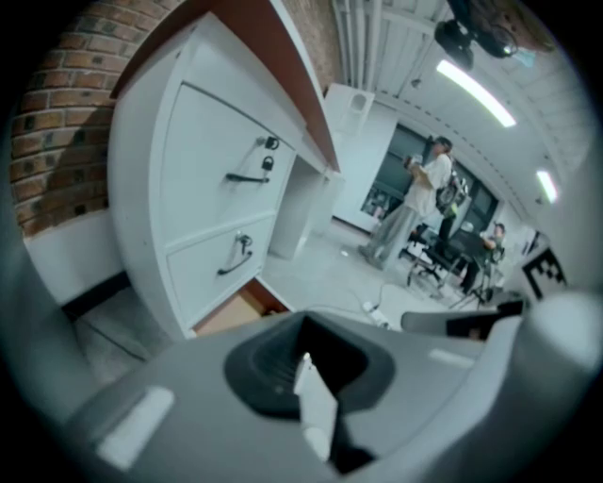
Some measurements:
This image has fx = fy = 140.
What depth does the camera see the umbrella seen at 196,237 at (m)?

not found

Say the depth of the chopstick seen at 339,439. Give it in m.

no chopstick visible

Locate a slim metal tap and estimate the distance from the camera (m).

slim metal tap not visible

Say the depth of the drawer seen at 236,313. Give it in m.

about 0.44 m

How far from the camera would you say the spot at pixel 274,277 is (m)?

about 0.82 m

